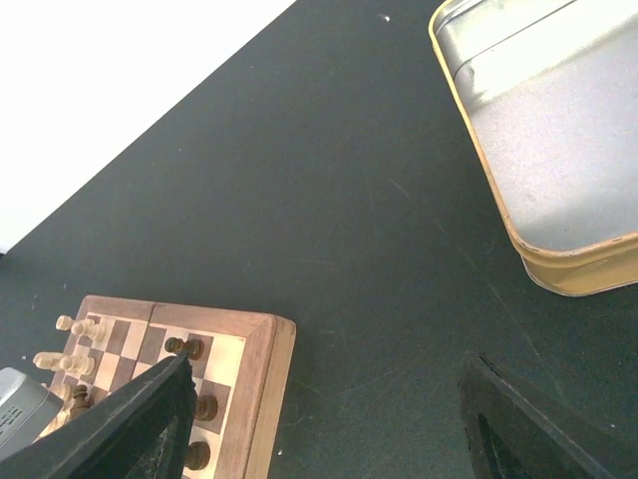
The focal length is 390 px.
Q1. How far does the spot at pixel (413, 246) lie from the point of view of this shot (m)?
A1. 0.254

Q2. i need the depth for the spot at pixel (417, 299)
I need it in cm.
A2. 24.0

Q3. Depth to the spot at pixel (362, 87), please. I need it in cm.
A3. 34.0

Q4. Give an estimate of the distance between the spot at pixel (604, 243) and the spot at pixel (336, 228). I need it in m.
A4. 0.177

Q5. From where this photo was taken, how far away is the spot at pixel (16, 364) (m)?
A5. 0.528

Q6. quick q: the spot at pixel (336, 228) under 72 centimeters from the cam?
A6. Yes

